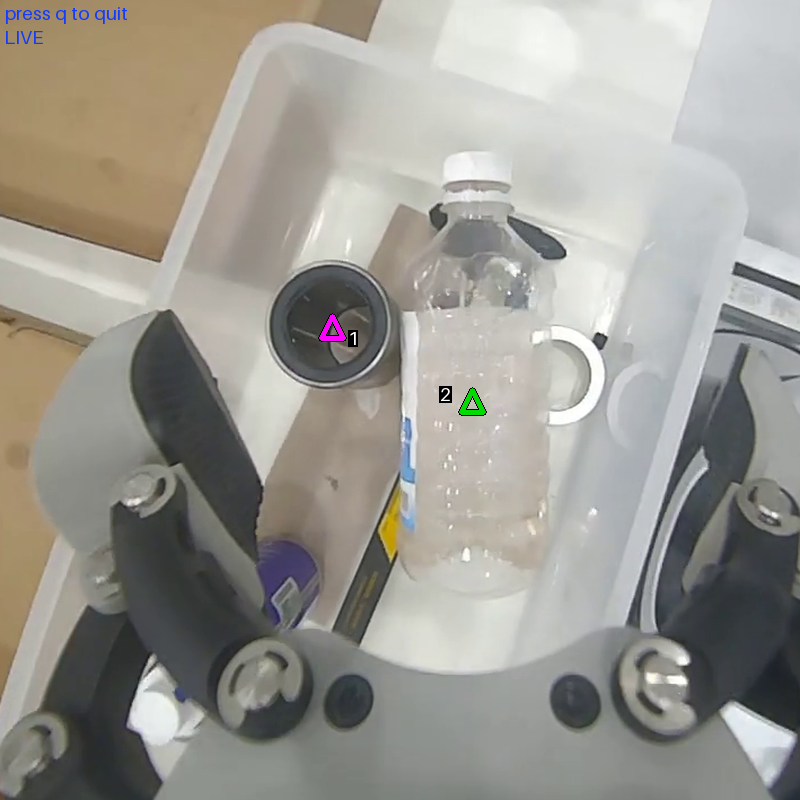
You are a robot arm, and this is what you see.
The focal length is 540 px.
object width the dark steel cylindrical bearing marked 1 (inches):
2.1
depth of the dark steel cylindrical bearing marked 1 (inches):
9.5
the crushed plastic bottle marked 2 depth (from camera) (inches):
8.1
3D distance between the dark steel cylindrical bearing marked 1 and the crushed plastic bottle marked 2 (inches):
3.0
